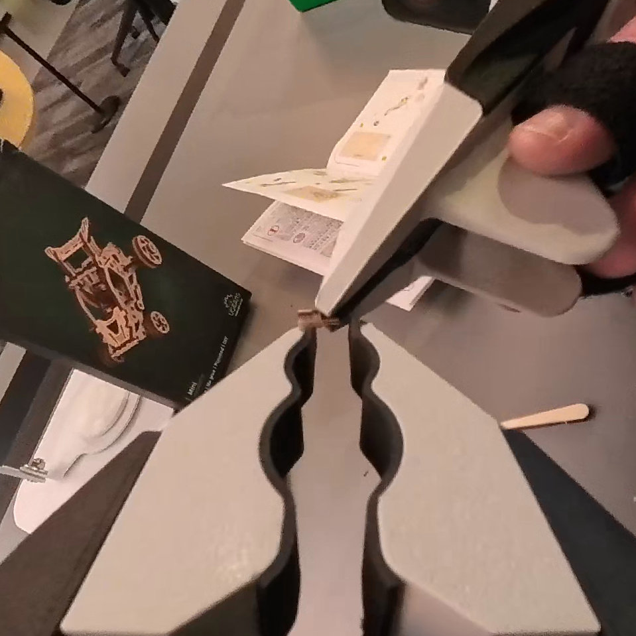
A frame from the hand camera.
Next: pixel (219, 582) or pixel (291, 238), which is closer to the camera?
Pixel (219, 582).

does pixel (38, 455) sit closer to the lens than pixel (154, 611) does
No.

Pick the farther one: pixel (40, 199) or pixel (623, 36).
Pixel (40, 199).

Range to pixel (404, 301)?
Around 0.27 meters.

Can you measure pixel (38, 455) to pixel (219, 582)?
Around 0.47 meters.

How long would a straight line from pixel (623, 36) to pixel (291, 238) be?
Around 0.23 meters.

